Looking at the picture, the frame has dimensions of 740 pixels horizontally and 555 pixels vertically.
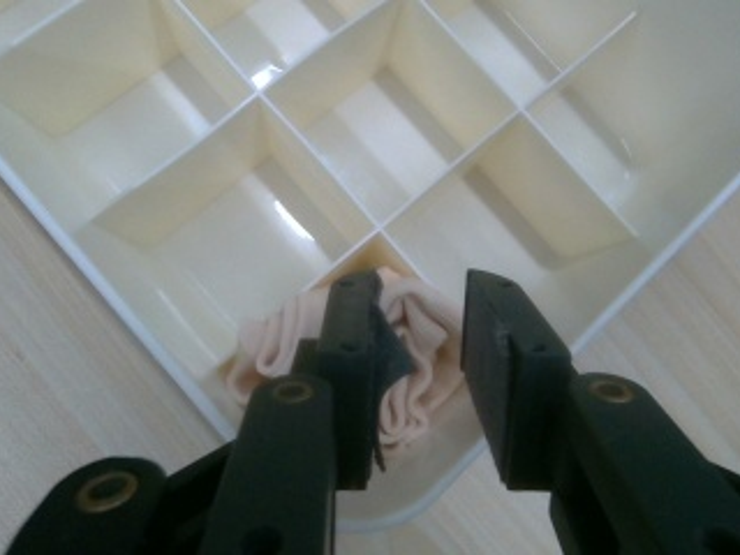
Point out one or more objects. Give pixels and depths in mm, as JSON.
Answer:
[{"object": "cream compartment tray", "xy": [694, 218], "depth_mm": 138}]

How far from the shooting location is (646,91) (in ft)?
0.666

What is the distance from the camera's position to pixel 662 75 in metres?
0.194

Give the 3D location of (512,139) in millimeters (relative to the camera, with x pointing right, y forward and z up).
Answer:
(52, 185, 51)

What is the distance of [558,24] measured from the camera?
0.213 metres

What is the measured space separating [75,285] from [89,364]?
0.031 meters

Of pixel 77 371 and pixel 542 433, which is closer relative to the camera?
pixel 542 433

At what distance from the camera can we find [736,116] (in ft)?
0.572

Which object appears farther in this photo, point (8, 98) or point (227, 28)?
point (227, 28)

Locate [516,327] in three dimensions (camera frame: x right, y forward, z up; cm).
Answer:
(2.4, 8.1, -0.8)

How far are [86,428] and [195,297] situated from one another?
2.44 inches

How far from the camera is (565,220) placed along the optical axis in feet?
0.627

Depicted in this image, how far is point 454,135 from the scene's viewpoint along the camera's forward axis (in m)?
0.215

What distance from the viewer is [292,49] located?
214 mm

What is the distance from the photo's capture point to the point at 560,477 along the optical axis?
2.87 inches

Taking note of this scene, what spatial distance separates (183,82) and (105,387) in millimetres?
125

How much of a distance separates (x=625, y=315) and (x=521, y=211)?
0.063 meters

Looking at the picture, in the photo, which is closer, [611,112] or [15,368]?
[15,368]
